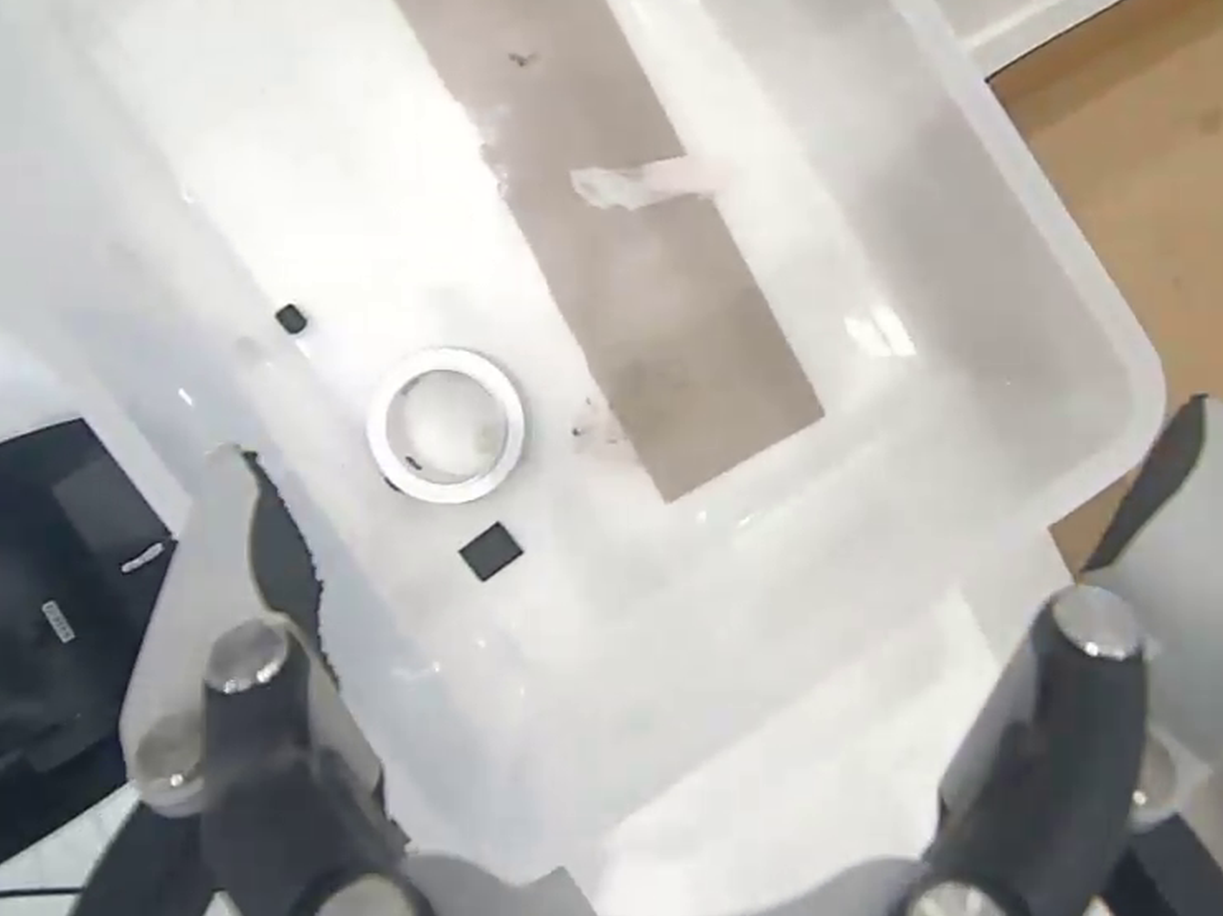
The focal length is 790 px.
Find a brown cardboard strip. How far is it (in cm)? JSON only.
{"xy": [654, 289], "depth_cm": 25.8}
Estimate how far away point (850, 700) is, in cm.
27.8
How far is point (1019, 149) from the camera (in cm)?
17.2
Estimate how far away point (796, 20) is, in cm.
22.4
